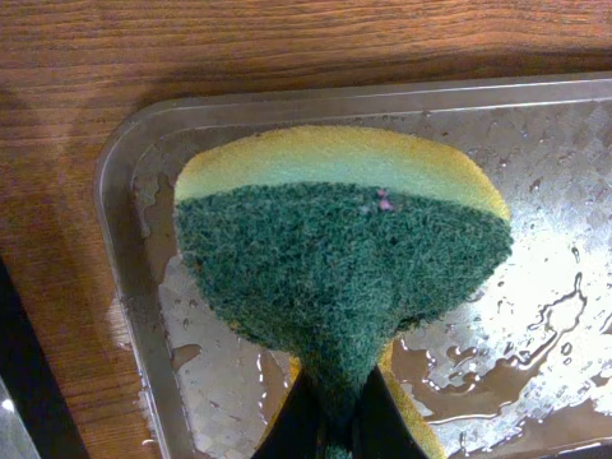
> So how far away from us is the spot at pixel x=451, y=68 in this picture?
About 0.214 metres.
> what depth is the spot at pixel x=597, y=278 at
About 0.259 metres.
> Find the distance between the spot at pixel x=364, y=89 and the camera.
About 0.214 metres.
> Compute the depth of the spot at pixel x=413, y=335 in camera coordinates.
About 0.265 metres.
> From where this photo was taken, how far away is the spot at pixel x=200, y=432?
About 0.278 metres.
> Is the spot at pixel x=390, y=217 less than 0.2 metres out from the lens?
Yep.
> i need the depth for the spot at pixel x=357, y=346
About 0.075 metres.
